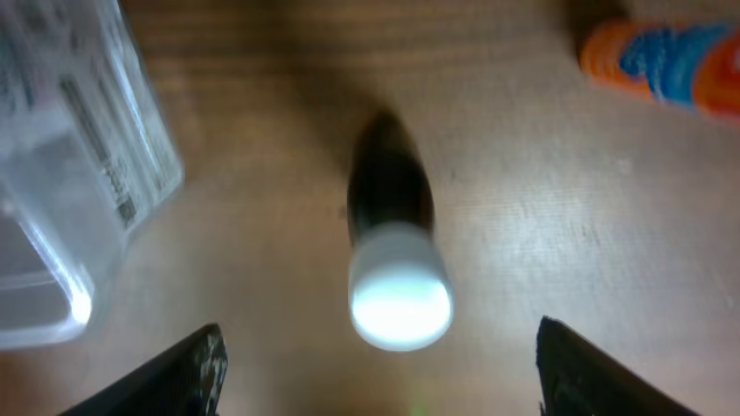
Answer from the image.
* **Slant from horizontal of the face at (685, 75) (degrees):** 89
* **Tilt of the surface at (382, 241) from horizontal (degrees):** 88
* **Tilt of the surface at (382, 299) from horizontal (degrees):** 12
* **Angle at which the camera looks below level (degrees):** 62
